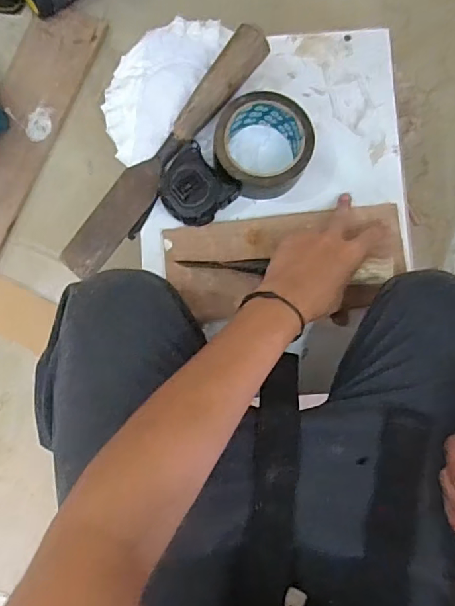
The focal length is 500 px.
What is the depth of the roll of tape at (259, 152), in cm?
52.3
